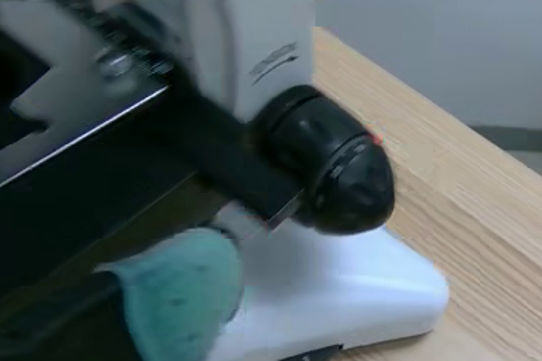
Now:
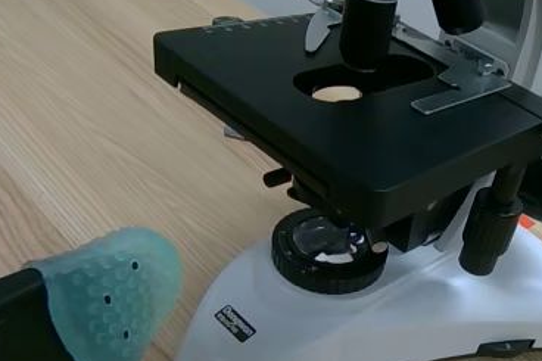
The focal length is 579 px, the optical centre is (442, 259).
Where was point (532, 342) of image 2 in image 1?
[339, 346]
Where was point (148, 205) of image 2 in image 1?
out of view
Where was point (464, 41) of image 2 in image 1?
out of view
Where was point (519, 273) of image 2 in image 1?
[311, 271]
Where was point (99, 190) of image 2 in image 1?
out of view
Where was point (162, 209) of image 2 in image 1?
out of view
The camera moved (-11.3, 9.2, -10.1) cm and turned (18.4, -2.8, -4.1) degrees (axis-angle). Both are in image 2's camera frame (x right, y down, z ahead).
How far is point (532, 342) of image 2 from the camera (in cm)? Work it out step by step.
Same point in image 1: (339, 346)
Lens distortion: small
Without the rotation = (339, 346) rotated by (-18.4, 2.8, 4.1) degrees = (345, 544)
Shift in y = 544 - 342 = 202 px
Pixels from centre = 544 - 259 = 285 px
Depth = (focal length * move down - pixels from centre * move ahead) / shift = (579 * 9.2 - 285 * (-10.1)) / 202 = (5326.8 - (-2878.5)) / 202 = 8205.3 / 202 = 40.6 cm
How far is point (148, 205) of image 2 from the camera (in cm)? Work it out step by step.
Same point in image 1: out of view, so can't triangulate
Depth by eye ~ 44.1 cm
